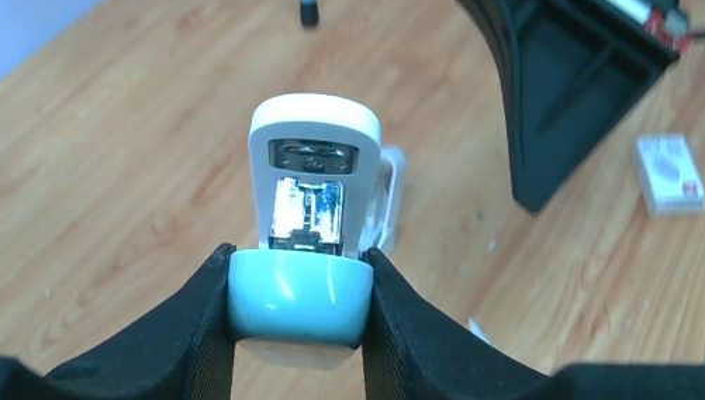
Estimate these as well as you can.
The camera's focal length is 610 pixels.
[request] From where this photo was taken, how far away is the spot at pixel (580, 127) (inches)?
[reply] Approximately 10.9 in.
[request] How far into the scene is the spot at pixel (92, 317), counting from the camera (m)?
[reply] The spot at pixel (92, 317) sits about 0.436 m away.
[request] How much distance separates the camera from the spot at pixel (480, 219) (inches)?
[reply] The depth is 17.3 in.
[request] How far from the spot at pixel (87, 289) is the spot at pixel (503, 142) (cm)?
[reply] Just about 33.9 cm.
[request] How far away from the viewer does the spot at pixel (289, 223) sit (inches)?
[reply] The spot at pixel (289, 223) sits about 4.9 in away.
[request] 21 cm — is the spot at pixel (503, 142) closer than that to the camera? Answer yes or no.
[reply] no
